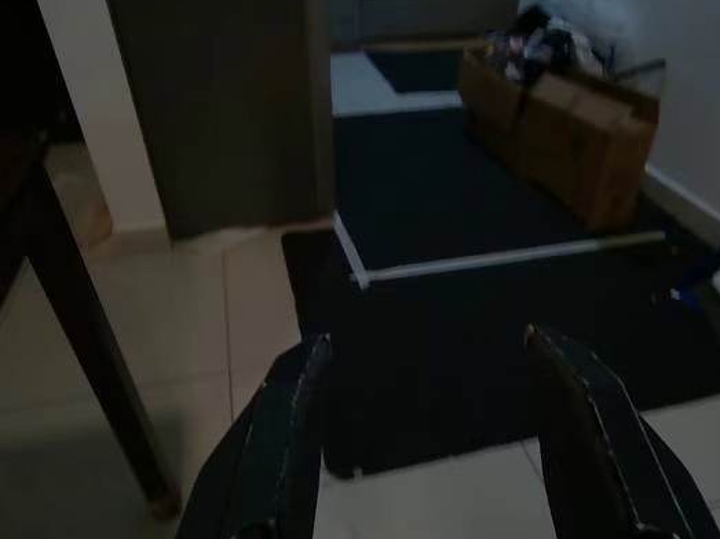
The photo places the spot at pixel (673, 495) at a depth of 0.067 meters.
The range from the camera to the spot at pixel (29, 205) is 0.584 meters.
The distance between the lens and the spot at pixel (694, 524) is 0.065 meters.
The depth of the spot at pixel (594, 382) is 0.083 meters.
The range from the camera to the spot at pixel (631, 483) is 0.069 meters.
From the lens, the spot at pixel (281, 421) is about 0.079 meters away.
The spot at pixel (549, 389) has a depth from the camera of 0.093 meters.
